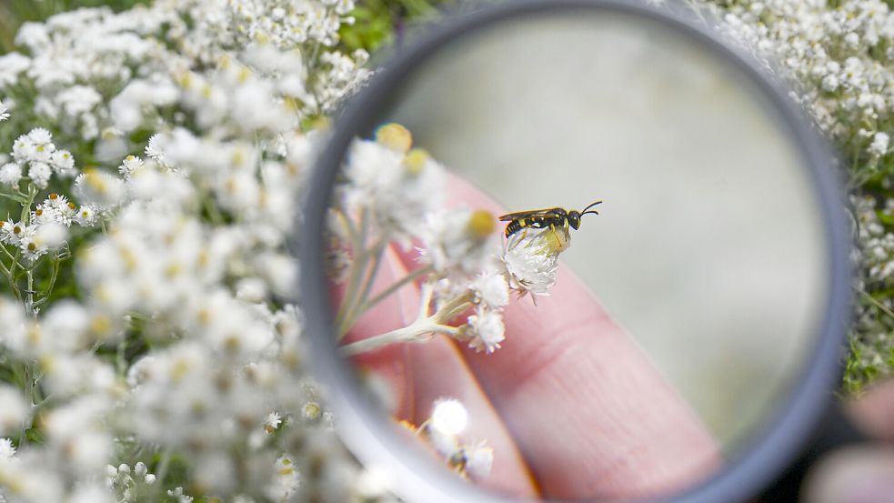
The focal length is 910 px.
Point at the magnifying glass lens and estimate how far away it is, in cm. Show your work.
Position in the image: (577, 256)
Endpoints: (330, 197), (821, 317)
Size in the image = sqrt((821 - 330)**2 + (317 - 197)**2) = 505 px
Real size ~ 6.0 cm
Distance = focal length * real size / size in the image = 910 * 6.0 / 505 = 10.8 cm
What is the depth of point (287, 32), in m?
0.139
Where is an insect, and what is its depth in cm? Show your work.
Position in the image: (545, 218)
Endpoints: (500, 220), (597, 212)
Size in the image = sqrt((597 - 500)**2 + (220 - 212)**2) = 97 px
Real size ~ 1.2 cm
Distance = focal length * real size / size in the image = 910 * 1.2 / 97 = 11.3 cm
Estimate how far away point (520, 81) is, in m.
0.112
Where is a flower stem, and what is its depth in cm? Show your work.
Position in the image: (415, 327)
Endpoints: (343, 355), (471, 304)
Size in the image = sqrt((471 - 343)**2 + (355 - 304)**2) = 138 px
Real size ~ 1.5 cm
Distance = focal length * real size / size in the image = 910 * 1.5 / 138 = 9.9 cm
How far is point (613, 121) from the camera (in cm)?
11.4
